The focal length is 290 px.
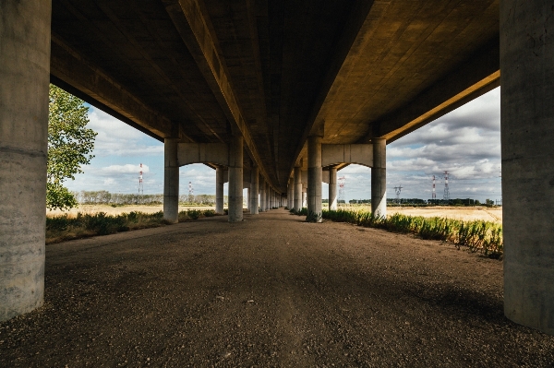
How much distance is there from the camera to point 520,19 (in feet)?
11.4

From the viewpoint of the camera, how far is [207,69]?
399 inches

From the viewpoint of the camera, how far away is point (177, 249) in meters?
8.85

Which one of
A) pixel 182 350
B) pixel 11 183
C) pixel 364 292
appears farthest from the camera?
pixel 364 292

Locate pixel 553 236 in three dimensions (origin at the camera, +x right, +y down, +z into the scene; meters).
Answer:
(2.97, 0.57, 3.15)

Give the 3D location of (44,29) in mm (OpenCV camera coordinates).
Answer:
(-3076, -2043, 3875)

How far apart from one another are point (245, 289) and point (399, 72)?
12909mm

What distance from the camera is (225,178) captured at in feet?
149

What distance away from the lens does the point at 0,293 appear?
3334 millimetres

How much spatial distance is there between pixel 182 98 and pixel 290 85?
21.3ft

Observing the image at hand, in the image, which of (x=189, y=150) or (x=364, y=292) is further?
(x=189, y=150)

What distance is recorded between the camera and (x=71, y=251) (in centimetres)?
855

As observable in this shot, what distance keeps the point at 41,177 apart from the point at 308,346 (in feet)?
12.8

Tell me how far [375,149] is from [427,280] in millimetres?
20067

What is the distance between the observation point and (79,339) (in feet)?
10.2

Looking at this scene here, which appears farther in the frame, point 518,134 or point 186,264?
point 186,264

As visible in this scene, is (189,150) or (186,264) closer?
(186,264)

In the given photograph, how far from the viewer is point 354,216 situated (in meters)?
21.6

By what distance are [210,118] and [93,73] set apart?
8633 millimetres

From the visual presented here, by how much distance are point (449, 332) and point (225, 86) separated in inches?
481

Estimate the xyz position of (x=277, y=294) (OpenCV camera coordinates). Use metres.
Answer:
(0.01, 1.72, 4.55)

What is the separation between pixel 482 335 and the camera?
327 centimetres

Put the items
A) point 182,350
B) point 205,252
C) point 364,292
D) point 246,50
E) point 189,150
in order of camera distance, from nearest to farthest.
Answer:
point 182,350
point 364,292
point 205,252
point 246,50
point 189,150
